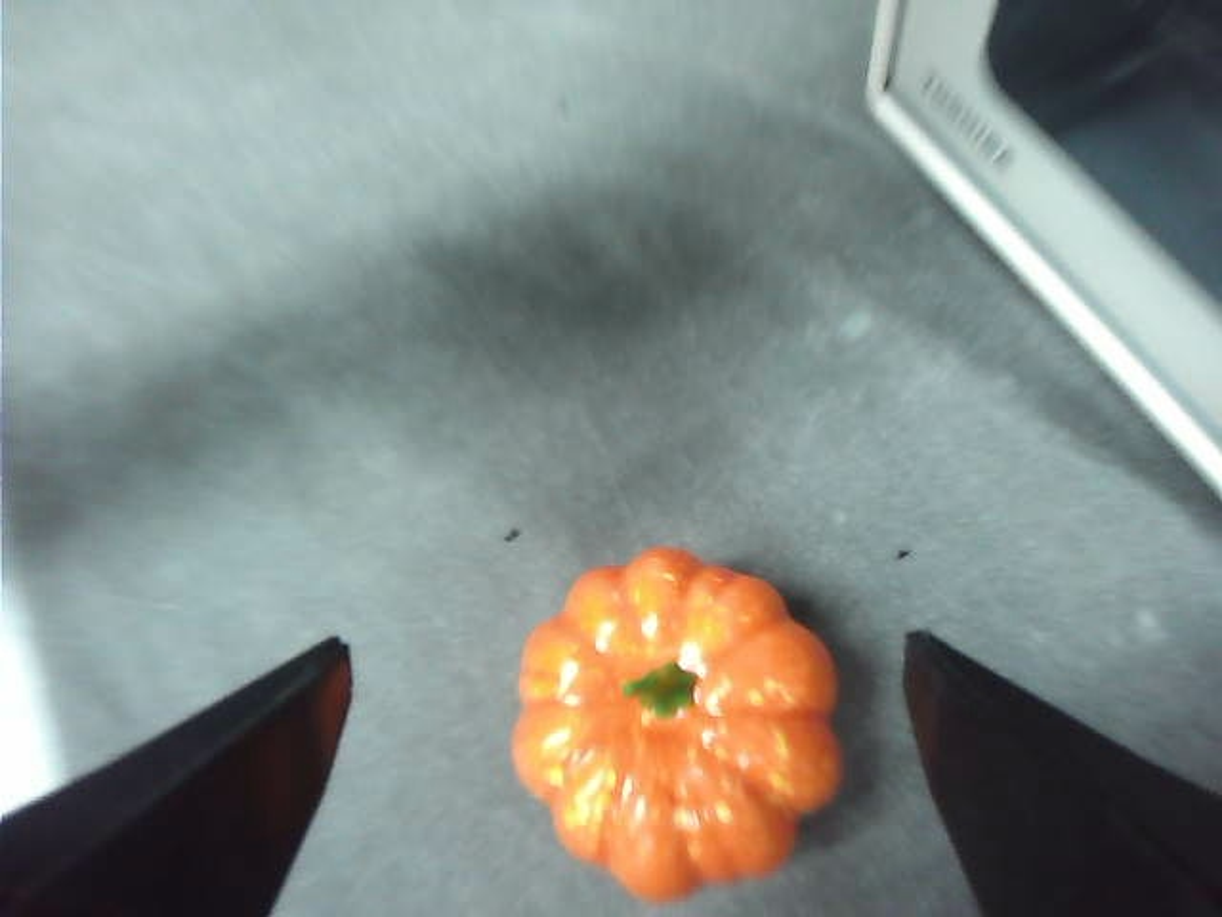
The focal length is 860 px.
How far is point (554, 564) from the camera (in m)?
0.273
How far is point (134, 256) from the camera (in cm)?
34.2
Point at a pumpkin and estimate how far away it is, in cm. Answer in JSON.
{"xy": [676, 715], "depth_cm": 20.3}
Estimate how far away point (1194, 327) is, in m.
0.216
